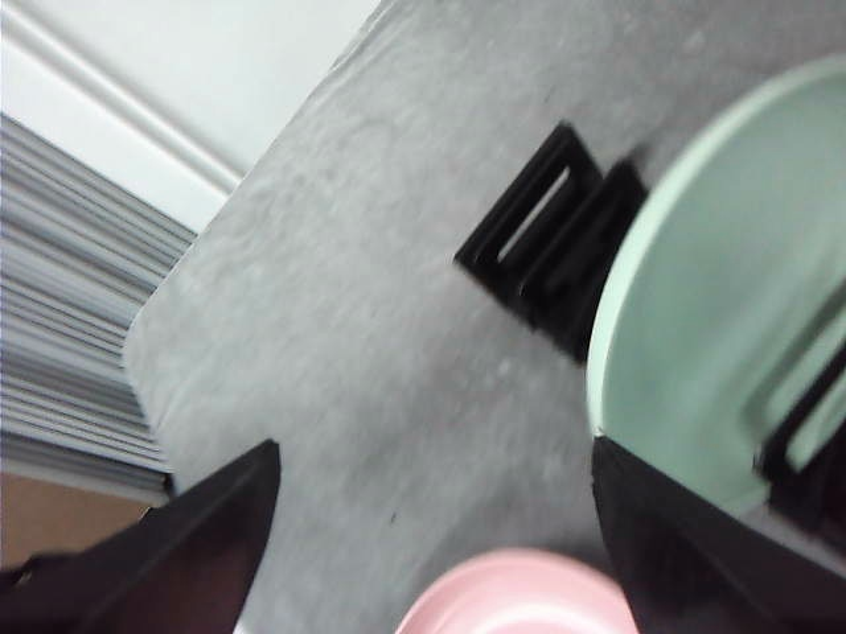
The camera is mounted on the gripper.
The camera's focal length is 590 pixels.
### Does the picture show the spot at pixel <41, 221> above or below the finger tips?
above

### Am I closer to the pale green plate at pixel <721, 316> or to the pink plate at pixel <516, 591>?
the pale green plate

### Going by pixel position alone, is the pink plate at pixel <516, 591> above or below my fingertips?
below

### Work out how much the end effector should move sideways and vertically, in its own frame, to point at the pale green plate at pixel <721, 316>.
12.9 cm to the right / 2.6 cm down

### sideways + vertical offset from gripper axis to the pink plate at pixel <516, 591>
4.9 cm to the right / 21.1 cm down

